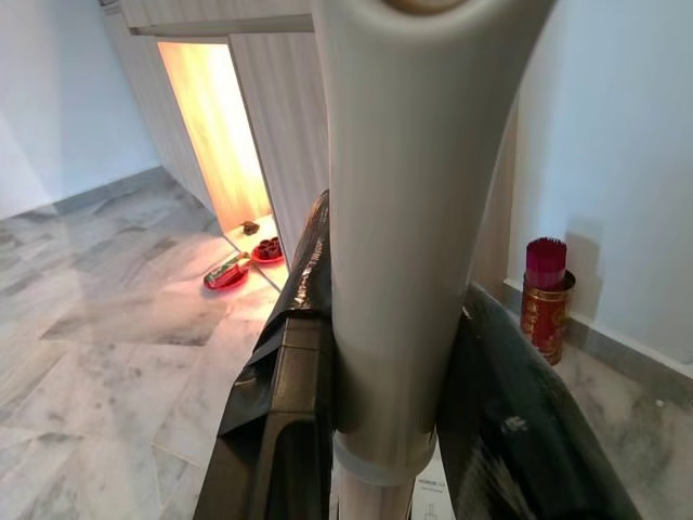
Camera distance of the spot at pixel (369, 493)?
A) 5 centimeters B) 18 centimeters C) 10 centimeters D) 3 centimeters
C) 10 centimeters
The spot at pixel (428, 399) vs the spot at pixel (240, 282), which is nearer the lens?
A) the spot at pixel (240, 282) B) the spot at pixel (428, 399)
B) the spot at pixel (428, 399)
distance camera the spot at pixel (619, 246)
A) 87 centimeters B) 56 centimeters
A) 87 centimeters
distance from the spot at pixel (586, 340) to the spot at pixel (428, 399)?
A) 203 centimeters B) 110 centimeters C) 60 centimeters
B) 110 centimeters
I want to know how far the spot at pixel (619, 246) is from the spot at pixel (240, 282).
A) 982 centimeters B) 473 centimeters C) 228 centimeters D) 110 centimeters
D) 110 centimeters
